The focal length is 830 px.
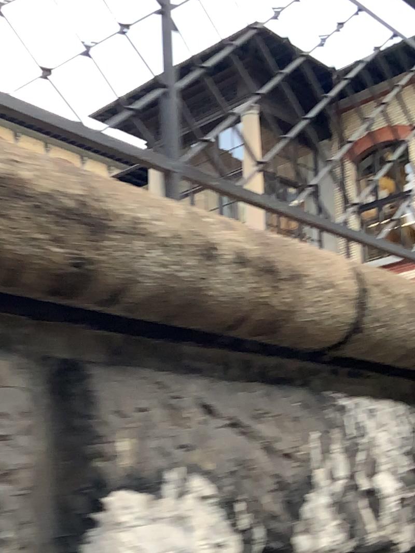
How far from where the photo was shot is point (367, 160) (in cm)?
227

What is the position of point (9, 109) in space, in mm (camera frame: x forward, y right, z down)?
(1319, -314, -263)

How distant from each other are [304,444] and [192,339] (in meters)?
0.30

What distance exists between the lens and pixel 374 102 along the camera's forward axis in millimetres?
2355

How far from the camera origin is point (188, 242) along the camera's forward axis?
1.23 m

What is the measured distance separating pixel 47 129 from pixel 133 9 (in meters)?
0.42

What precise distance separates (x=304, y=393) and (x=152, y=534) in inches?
21.2

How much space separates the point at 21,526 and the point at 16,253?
361mm

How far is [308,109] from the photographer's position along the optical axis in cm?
208

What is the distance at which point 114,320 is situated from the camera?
1371mm

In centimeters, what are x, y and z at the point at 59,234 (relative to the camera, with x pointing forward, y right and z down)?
(106, -19, -5)

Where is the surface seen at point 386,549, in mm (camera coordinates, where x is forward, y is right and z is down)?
(1803, 392, 597)

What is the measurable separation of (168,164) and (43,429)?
0.64 metres

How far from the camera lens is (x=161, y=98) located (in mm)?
1635

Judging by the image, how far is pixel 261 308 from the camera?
1410 millimetres

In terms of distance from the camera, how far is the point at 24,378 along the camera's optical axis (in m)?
1.16

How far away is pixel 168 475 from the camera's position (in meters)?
1.27
